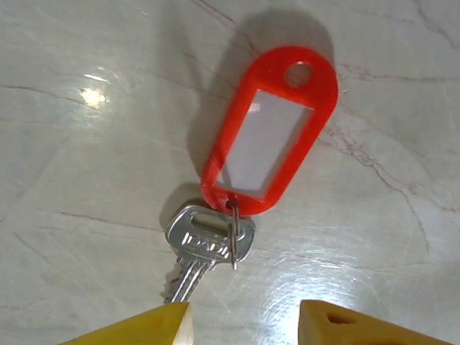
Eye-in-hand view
* **the key @ (197, 229) lateral position vs fingertips:** Left 0.013 metres
* **TCP vertical move in camera frame for the red plastic tag @ (274, 123):** Up
* **the red plastic tag @ (274, 123) offset left or right:** Right 0.007 metres
* **the red plastic tag @ (274, 123) distance to camera:** 0.093 metres
* **axial distance tip to the key @ (197, 229):** 0.027 metres
